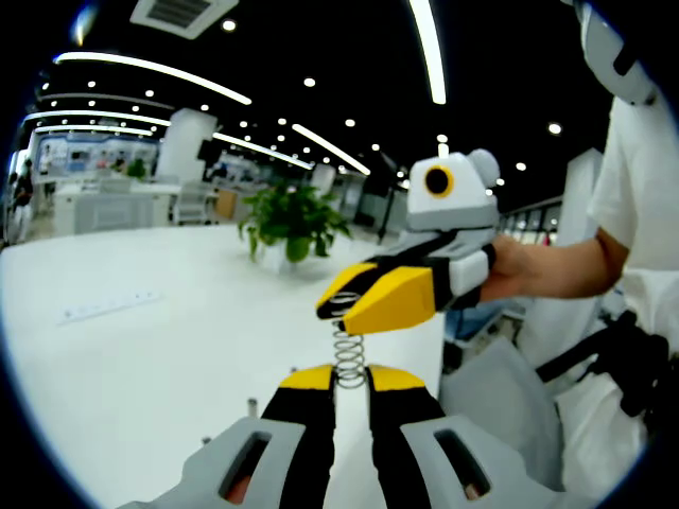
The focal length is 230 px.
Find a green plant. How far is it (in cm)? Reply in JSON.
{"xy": [298, 217], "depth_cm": 64.5}
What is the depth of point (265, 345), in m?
0.374
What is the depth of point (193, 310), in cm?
38.5
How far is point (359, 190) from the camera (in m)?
5.329
